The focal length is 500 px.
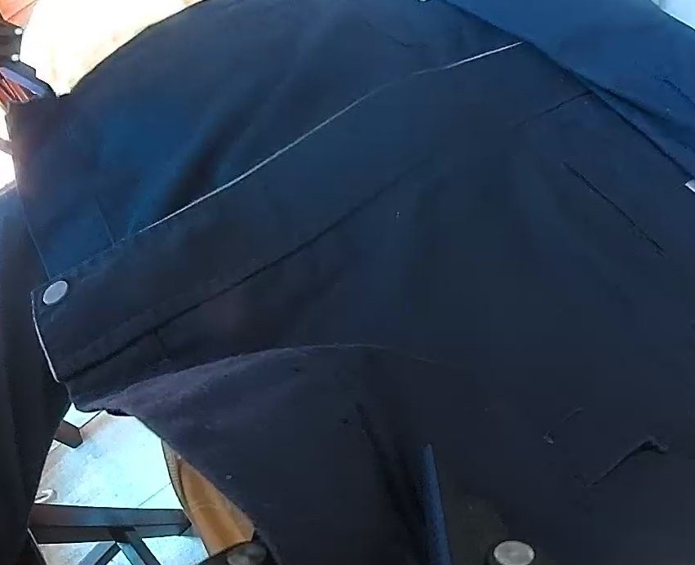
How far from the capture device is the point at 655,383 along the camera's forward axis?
19.2 cm

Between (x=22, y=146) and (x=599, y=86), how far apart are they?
0.451 meters

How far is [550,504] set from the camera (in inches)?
6.49

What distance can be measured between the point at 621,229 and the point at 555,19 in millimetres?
205

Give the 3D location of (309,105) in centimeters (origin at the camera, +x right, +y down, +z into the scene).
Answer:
(-2.5, -11.1, 30.3)

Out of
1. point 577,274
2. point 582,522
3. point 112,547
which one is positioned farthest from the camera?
point 112,547

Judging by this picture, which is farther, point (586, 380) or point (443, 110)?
point (443, 110)

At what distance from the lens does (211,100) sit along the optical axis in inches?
12.64

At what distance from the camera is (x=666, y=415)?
0.596 feet

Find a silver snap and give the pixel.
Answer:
(56,292)

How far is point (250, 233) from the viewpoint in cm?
25.1

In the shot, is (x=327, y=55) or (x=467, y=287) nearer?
(x=467, y=287)

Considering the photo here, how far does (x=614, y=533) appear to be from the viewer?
15.7 centimetres

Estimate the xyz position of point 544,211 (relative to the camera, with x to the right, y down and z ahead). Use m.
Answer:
(0.102, -0.039, 0.247)

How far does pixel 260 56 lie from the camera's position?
33.8cm

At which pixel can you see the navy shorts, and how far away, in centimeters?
(467, 246), 24.2 centimeters

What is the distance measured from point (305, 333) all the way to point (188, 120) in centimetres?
18.3

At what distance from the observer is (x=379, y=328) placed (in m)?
0.227
